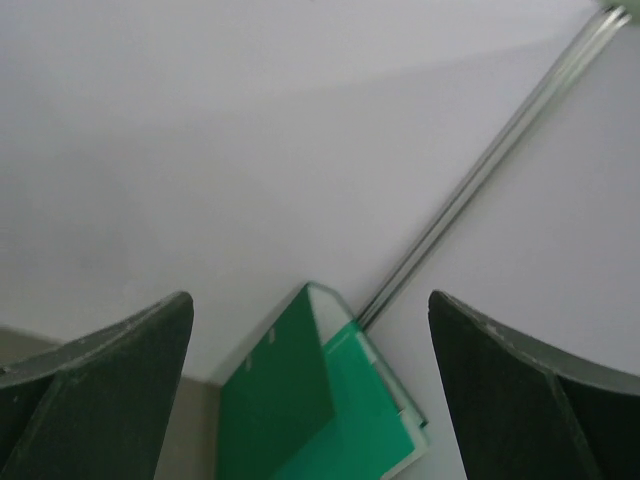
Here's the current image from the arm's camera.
Compute the depth of the spot at [505, 248] in camera coordinates. A rough figure will do. Tell me briefly.
Close to 595 millimeters.

Compute the depth of the spot at [1, 213] in camera coordinates. A rough figure will do. Tell me briefly.
Close to 576 millimeters.

Compute the depth of the spot at [346, 349] in camera coordinates. A rough figure will do. Tell me briefly.
Close to 678 millimeters.

Compute the depth of the spot at [76, 262] in camera coordinates. A rough figure will do. Tell me briefly.
Close to 637 millimeters.

Compute the depth of the spot at [474, 246] in camera coordinates. A rough figure will do. Tell me briefly.
Close to 643 millimeters.

Compute the depth of the spot at [31, 250] in camera coordinates. A rough figure will do. Tell me briefly.
Close to 613 millimeters.

Find the depth of the spot at [349, 61]. A rough figure will do. Tell me briefly.
Somewhere near 553 millimeters.

Please estimate how far the spot at [346, 349] lies from the spot at [76, 262]. A rough figure will do. Tell me briefly.
472 millimeters or so.

